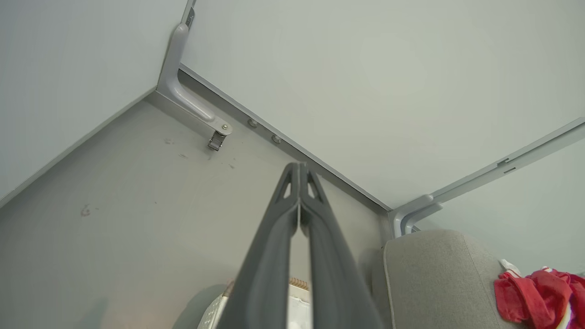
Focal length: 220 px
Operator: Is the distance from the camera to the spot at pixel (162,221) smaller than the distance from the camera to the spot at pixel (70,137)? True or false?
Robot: false
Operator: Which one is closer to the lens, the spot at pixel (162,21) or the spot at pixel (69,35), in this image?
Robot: spot at pixel (69,35)
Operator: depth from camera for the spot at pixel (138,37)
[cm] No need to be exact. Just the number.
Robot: 35
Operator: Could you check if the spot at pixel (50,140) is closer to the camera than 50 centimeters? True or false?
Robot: true
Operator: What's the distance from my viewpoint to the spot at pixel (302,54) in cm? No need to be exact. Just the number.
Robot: 56
